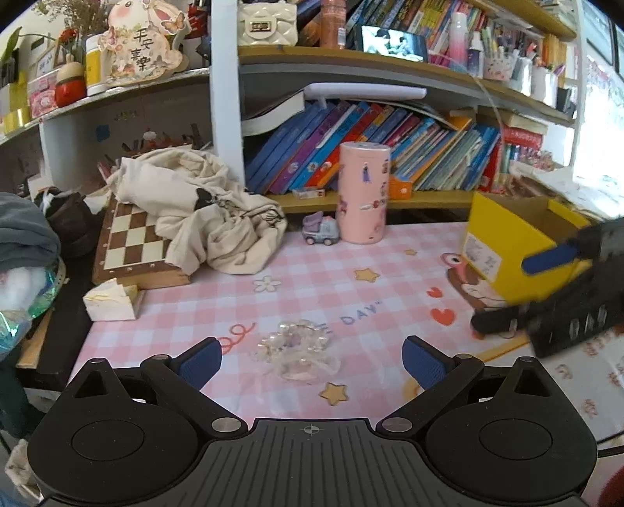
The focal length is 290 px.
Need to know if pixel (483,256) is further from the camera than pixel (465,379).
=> yes
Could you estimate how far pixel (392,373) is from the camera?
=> The depth of pixel (392,373) is 10.8 inches.
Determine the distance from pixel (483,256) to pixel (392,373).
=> Going straight from pixel (483,256) to pixel (392,373) covers 10.5 inches.
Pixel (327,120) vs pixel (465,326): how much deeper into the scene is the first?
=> The depth gap between pixel (465,326) and the farther pixel (327,120) is 7.7 inches.
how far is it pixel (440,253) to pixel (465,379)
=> The real-world distance between pixel (440,253) and pixel (465,379) is approximately 17.3 inches.
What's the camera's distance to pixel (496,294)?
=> Along the camera's viewing axis, pixel (496,294) is 14.9 inches out.
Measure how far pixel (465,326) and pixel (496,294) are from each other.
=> Pixel (496,294) lies at a distance from pixel (465,326) of about 4.2 inches.
